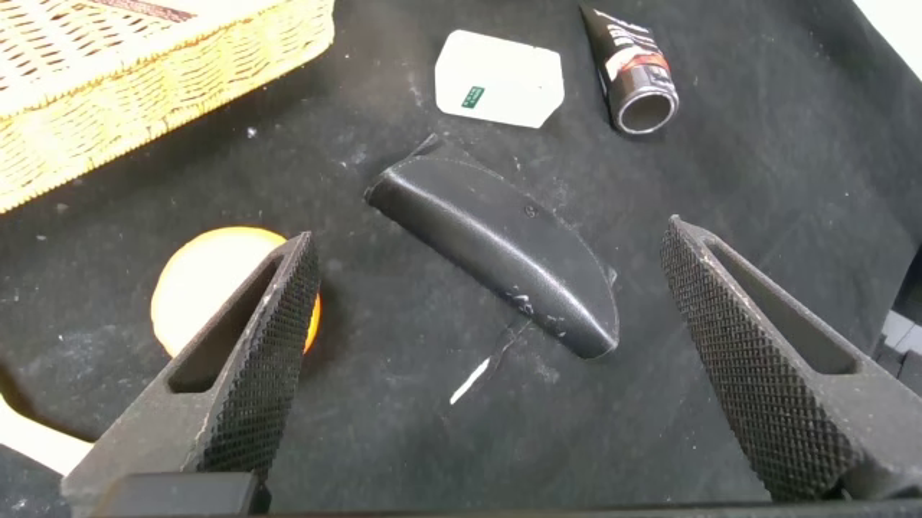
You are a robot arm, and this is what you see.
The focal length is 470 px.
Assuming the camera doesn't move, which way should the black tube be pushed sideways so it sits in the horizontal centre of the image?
left
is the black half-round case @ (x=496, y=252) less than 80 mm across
yes
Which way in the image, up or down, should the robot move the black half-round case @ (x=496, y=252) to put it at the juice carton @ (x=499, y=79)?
up
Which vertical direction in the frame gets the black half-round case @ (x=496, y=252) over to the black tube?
up
